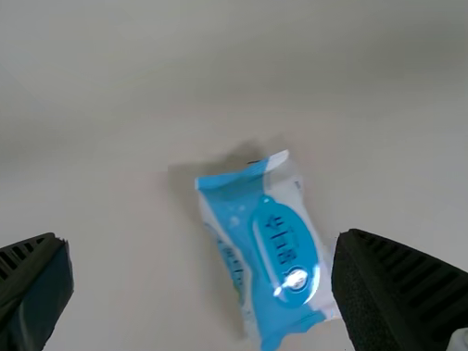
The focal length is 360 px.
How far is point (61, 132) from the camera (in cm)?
28.5
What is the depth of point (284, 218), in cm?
26.2
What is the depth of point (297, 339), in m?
0.31
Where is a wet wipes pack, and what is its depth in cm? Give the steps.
Location: (255, 215)
Endpoints: (240, 170), (303, 332)
Apparent size = sqrt((303 - 240)^2 + (332 - 170)^2) = 174 px
True size: about 13.6 cm
Depth = focal length * true size / apparent size = 360 * 13.6 / 174 = 28.1 cm
